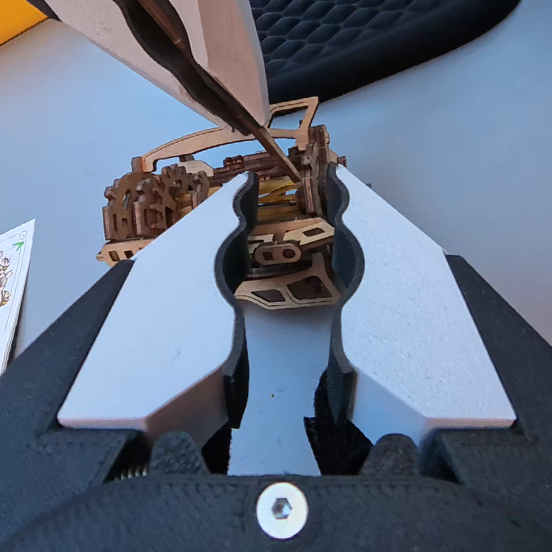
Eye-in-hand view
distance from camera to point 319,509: 2.2 inches
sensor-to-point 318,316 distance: 7.7 inches
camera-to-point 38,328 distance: 10.6 inches
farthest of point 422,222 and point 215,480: point 422,222
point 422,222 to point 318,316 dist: 2.4 inches
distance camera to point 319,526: 2.1 inches
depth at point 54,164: 12.6 inches
